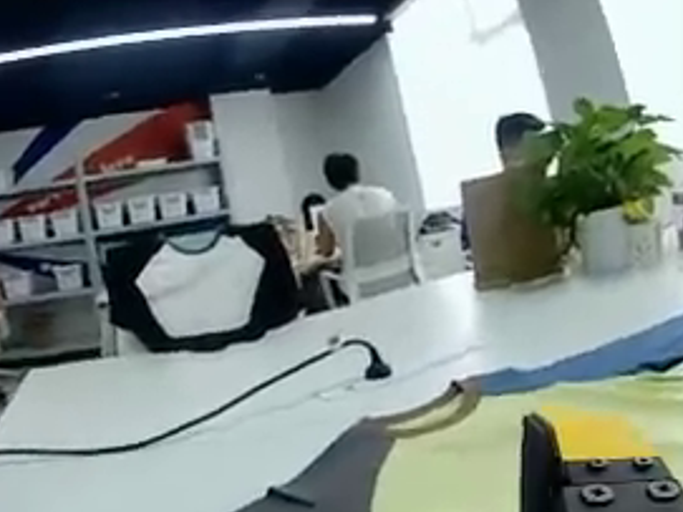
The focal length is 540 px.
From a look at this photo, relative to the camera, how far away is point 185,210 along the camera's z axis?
202.79 inches

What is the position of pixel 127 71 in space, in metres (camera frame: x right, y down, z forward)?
(-2.023, -1.753, 4.539)

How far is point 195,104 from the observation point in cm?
536.3

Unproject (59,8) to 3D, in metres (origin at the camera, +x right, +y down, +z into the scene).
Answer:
(-1.933, -1.715, 3.014)

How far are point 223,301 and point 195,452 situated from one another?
0.761 meters

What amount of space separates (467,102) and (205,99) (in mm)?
2937

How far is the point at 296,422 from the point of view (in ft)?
1.964

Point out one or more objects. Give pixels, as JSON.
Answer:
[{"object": "thin black cable", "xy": [172, 432]}, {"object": "shirt", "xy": [674, 472]}]

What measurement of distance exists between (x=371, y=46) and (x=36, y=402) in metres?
4.888

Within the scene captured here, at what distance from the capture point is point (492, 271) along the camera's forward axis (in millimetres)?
1195

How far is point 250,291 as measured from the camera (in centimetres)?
131.3

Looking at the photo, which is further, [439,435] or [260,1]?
[260,1]

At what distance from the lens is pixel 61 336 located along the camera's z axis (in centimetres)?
456.7

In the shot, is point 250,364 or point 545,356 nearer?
point 545,356

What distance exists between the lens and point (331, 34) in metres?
4.786

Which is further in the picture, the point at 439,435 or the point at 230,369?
the point at 230,369

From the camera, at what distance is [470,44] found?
3.672 metres

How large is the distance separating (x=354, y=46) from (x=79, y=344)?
407.3cm
